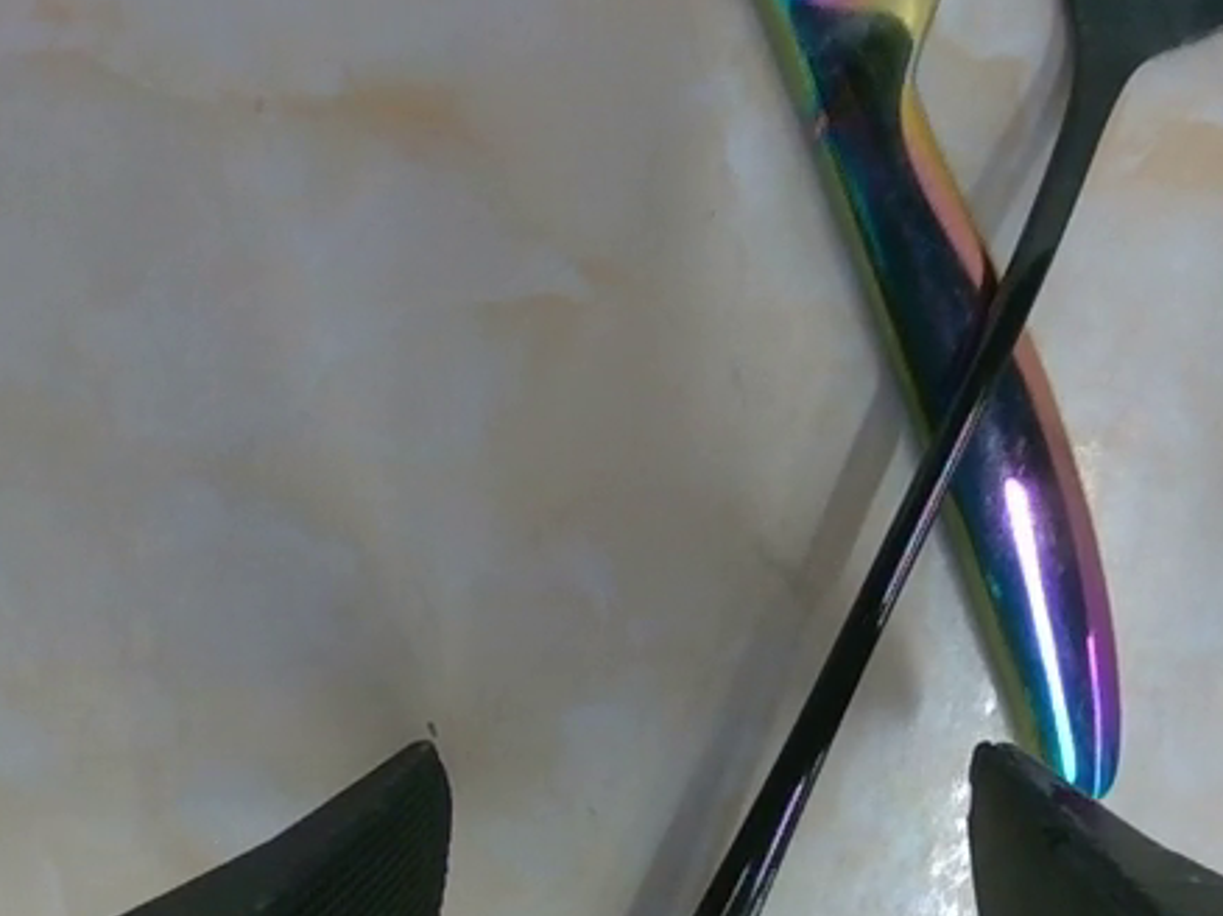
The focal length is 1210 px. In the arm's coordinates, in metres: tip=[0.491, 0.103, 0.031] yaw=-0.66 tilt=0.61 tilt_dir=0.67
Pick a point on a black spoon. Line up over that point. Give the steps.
Black spoon: at (1171, 12)
Spot straight below the gripper: (698, 750)
Offset right in the image ≈ 0.052 m
Offset up in the image ≈ 0.087 m
Image right, in the arm's axes = (cos(yaw), sin(yaw)) = (cos(-0.66), sin(-0.66)) = (0.790, -0.613)
Image up, in the arm's axes = (-sin(yaw), cos(yaw)) = (0.613, 0.790)
Move = offset right × image right + offset up × image up = 0.052 × (0.790, -0.613) + 0.087 × (0.613, 0.790) = (0.094, 0.037) m
Goal = tip + move = (0.491, 0.103) + (0.094, 0.037) = (0.585, 0.140) m
Distance to move = √(0.094² + 0.037²) = 0.101 m
Lined up before moving (within 0.02 m)? 0.101 ≥ 0.02, so no
